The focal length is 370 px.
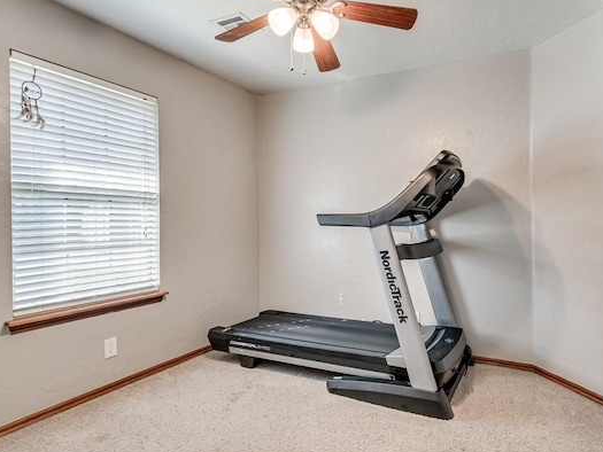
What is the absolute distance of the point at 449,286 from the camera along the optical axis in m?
2.83

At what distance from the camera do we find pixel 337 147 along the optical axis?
11.0 ft

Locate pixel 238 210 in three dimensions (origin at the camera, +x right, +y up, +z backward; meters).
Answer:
(-0.59, 0.15, -3.53)

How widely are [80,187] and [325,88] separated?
2153 millimetres

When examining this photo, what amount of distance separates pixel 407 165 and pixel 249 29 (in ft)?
5.52

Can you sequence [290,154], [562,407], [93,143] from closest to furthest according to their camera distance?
1. [562,407]
2. [93,143]
3. [290,154]

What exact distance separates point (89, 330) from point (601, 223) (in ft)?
10.4

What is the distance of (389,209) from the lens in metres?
2.07

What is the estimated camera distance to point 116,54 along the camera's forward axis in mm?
2530

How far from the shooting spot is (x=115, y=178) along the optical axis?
2.54m

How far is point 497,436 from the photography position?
177 centimetres

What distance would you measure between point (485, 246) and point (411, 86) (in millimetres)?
1410

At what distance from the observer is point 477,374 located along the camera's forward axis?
251 centimetres

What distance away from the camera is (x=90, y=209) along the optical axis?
2.39m

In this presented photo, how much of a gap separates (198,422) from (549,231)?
8.23 feet

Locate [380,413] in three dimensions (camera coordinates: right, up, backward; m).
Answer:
(0.45, -1.07, -2.06)

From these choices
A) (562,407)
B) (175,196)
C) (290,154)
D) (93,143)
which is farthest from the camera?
(290,154)

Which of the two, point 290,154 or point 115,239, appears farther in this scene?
point 290,154

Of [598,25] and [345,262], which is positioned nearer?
[598,25]

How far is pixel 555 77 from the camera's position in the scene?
2376mm

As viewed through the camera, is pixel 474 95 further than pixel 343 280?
No

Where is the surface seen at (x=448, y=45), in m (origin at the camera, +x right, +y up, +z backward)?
(1.04, 1.27, -2.53)

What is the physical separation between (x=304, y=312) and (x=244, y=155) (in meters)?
1.62
